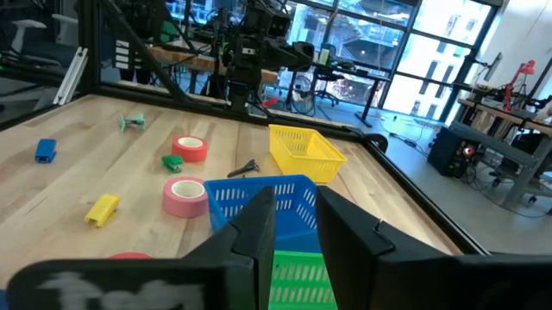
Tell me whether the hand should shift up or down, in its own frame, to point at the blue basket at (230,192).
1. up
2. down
2. down
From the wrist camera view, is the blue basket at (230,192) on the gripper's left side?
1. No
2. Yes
2. Yes
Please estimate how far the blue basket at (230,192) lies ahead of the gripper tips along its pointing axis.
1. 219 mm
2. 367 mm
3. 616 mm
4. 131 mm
1. 219 mm
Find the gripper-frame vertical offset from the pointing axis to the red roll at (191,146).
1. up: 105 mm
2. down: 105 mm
2. down: 105 mm
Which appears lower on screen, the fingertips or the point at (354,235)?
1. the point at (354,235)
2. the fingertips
1. the point at (354,235)
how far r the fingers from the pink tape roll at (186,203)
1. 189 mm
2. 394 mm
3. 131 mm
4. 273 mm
4. 273 mm
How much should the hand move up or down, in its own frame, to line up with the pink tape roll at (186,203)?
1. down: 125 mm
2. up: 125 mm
1. down: 125 mm
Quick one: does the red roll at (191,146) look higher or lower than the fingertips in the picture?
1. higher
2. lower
1. higher
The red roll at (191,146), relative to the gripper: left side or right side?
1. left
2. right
1. left
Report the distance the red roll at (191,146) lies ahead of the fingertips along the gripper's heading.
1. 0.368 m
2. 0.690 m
1. 0.368 m
